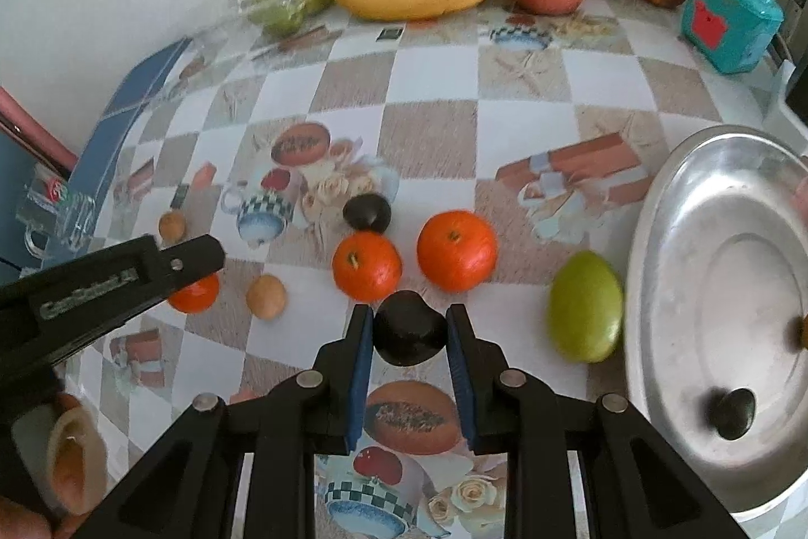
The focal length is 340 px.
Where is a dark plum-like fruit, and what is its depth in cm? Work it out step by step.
Location: (409, 335)
Edges: (379, 304), (432, 357)
Apparent size = √((432 − 379)² + (357 − 304)²) = 75 px
Physical size ≈ 2.7 cm
Distance from the camera = focal length × physical size ÷ apparent size = 340 × 2.7 ÷ 75 = 12.2 cm
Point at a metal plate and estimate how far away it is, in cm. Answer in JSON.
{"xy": [687, 201], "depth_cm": 15.2}
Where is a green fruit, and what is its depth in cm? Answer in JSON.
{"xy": [586, 307], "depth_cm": 12.8}
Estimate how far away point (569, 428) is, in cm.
6.2
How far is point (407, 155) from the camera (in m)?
0.219
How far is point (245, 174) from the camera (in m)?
0.254
